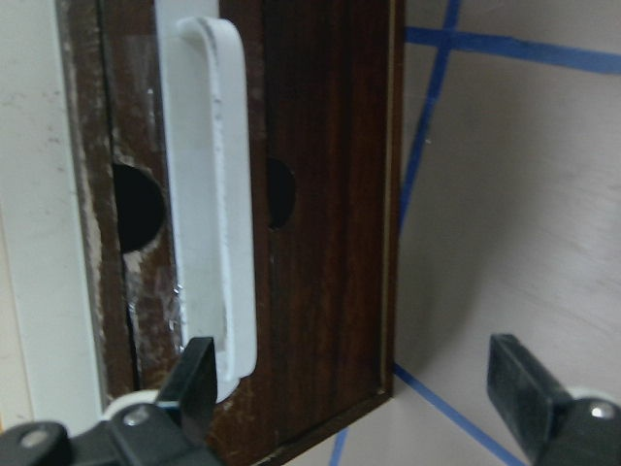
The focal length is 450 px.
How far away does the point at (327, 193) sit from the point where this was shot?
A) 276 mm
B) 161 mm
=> A
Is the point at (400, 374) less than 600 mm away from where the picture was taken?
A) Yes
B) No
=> A
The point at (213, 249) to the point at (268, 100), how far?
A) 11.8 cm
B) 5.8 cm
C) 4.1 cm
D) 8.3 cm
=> D
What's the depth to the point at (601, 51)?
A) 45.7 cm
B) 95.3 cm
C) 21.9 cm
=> C
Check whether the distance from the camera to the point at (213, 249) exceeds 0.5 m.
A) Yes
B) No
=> B
